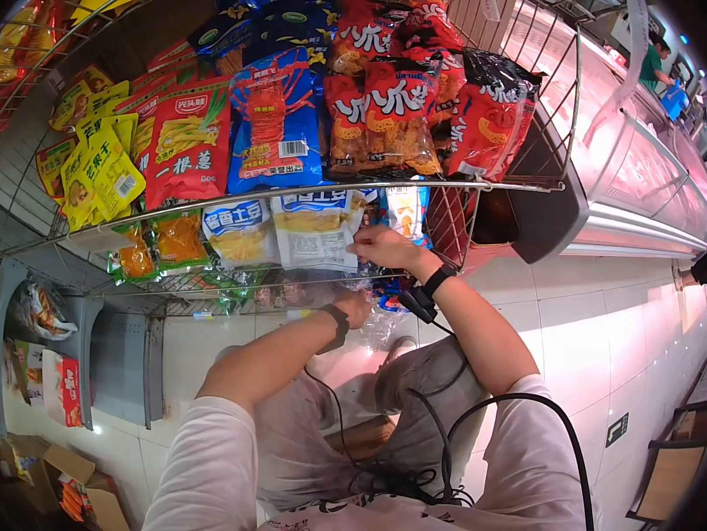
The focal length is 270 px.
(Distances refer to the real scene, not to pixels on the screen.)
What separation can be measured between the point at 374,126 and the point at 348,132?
4.5 centimetres

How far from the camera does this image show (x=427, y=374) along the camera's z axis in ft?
1.357

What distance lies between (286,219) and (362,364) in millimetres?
626

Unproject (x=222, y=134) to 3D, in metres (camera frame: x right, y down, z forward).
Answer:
(-0.199, -0.204, 0.349)

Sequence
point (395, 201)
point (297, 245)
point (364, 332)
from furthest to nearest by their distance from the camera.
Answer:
point (364, 332) → point (395, 201) → point (297, 245)

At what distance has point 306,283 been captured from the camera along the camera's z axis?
2.342ft

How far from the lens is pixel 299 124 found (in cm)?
30.6

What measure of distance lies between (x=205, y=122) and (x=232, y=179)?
135 millimetres

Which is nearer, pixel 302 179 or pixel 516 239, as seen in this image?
pixel 302 179

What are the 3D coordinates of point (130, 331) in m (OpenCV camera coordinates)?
(-0.854, 0.255, 0.764)

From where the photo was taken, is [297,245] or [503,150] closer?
[503,150]

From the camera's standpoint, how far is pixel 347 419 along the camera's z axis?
84.9cm

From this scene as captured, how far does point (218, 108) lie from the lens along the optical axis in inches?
13.60

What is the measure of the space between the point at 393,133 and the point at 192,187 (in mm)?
280

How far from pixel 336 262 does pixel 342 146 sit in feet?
0.859

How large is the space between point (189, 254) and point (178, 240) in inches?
2.17

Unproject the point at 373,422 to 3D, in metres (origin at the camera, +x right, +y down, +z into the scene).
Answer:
(0.072, 0.508, 0.775)

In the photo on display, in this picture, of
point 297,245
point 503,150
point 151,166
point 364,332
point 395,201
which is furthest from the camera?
point 364,332

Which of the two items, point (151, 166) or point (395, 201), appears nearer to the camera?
point (151, 166)

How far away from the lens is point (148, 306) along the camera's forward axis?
699 mm

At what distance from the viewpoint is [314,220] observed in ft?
1.645

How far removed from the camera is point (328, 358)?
937 mm

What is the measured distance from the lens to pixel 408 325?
37.75 inches
